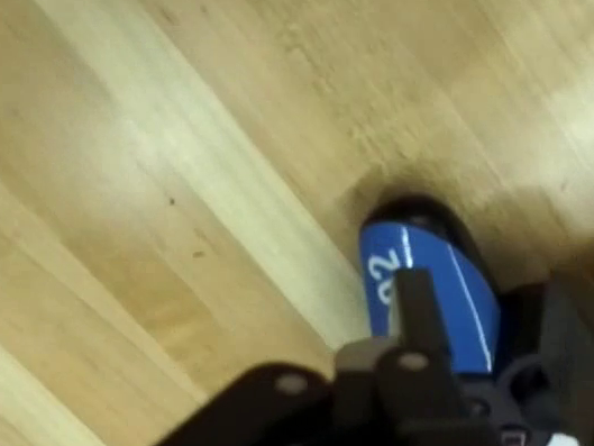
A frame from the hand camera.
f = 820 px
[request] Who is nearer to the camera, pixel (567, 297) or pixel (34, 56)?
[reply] It looks like pixel (567, 297) is nearer.
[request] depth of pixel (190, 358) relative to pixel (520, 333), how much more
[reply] 0.078 m farther.
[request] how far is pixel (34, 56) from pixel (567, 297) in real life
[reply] That's roughly 0.177 m.
